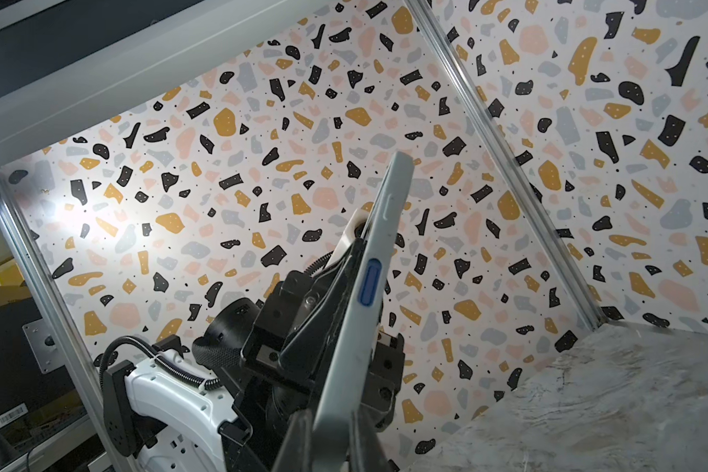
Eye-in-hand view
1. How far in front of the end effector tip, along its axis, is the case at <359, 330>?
24mm in the pointing direction.
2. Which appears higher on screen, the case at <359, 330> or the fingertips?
In the photo, the case at <359, 330> appears higher than the fingertips.
